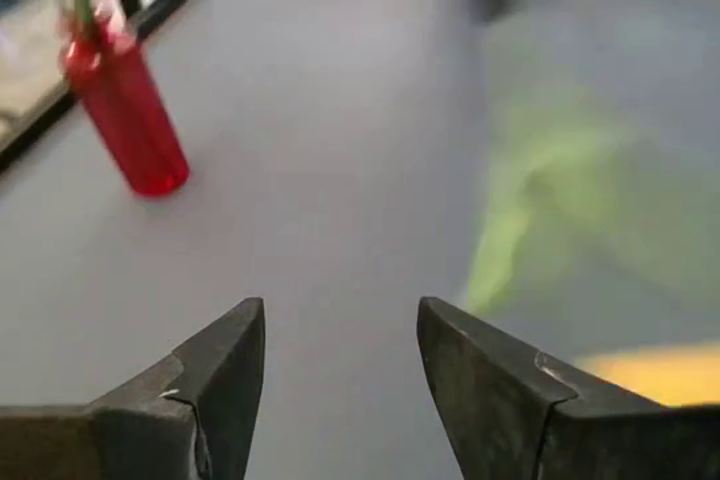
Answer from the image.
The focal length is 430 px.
Is the red vase located at column 103, row 64 inside 200 mm of the manipulator's finger tips? (Y/N)
N

